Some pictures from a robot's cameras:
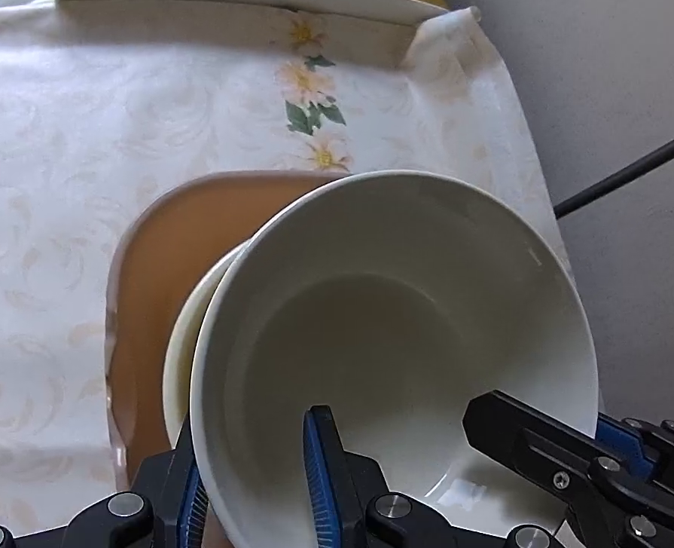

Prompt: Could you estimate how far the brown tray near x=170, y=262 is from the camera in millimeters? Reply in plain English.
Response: The depth of the brown tray near x=170, y=262 is 137 millimetres.

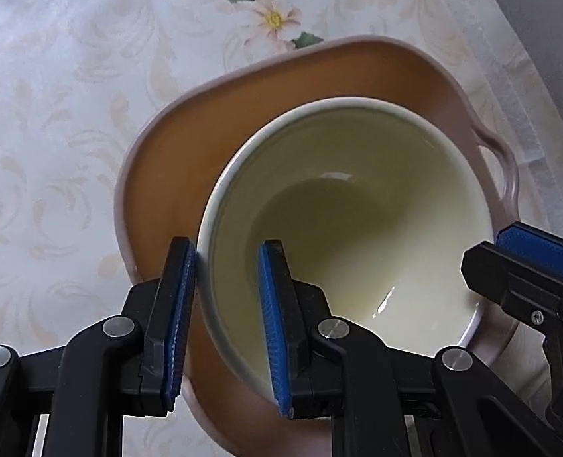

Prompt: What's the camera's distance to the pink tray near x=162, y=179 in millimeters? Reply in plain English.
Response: The pink tray near x=162, y=179 appears at a camera distance of 124 millimetres.

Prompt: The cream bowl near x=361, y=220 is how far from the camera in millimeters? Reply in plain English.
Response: The camera depth at the cream bowl near x=361, y=220 is 161 millimetres.

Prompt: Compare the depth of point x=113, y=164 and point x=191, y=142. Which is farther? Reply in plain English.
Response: Of point x=113, y=164 and point x=191, y=142, the camera is farther from point x=113, y=164.

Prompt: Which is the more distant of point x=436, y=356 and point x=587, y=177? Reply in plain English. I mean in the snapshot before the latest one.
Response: In terms of distance to the camera, between point x=436, y=356 and point x=587, y=177 the larger belongs to point x=587, y=177.

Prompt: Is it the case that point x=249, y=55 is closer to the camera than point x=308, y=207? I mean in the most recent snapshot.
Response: No.

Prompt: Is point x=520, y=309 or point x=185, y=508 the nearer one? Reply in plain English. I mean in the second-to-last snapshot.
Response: Point x=520, y=309 and point x=185, y=508 differ in depth, and the closer of them is point x=185, y=508.

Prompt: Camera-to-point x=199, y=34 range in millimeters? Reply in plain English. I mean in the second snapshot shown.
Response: Along the camera's viewing axis, point x=199, y=34 is 191 millimetres out.

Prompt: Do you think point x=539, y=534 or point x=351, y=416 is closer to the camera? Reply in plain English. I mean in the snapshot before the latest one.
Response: Comparing point x=539, y=534 and point x=351, y=416, the smaller distance from the camera belongs to point x=539, y=534.

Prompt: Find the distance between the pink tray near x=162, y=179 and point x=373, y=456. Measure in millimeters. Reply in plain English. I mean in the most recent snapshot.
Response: The pink tray near x=162, y=179 and point x=373, y=456 sit about 100 millimetres from each other.

